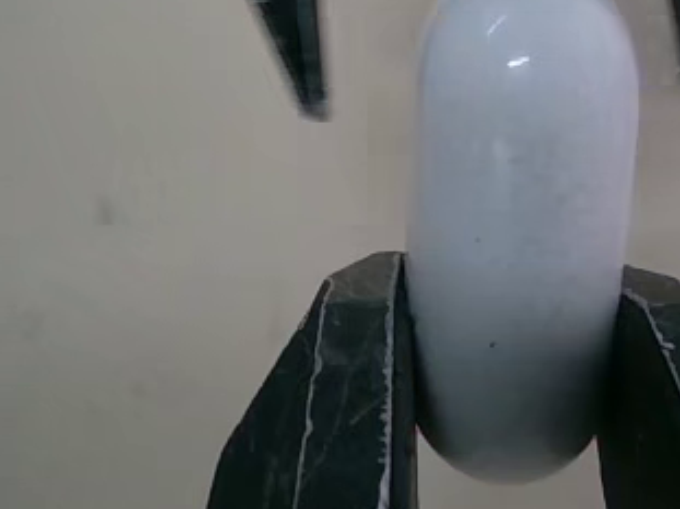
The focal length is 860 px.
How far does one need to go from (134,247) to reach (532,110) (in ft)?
0.348

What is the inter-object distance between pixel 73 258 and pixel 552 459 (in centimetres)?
10.6

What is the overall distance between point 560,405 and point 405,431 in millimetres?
19

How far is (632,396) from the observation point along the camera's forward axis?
7.7cm

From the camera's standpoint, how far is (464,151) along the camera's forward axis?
7.4 cm

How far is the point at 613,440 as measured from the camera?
82mm

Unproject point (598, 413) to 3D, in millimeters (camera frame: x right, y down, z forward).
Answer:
(25, 16, 83)

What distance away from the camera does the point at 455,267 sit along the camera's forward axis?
7.7 cm

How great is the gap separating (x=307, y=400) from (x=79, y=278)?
0.334ft

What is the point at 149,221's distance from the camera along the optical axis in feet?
0.536

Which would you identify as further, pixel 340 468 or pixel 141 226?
pixel 141 226

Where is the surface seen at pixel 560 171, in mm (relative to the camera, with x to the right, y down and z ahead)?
(19, -7, 72)

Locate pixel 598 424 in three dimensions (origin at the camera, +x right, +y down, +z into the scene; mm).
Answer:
(26, 17, 85)

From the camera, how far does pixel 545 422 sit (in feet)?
0.263

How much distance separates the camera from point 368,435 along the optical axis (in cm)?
6.5

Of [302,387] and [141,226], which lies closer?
[302,387]

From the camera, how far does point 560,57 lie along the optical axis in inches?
2.82

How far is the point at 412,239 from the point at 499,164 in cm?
1.3

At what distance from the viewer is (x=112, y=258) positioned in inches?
6.37
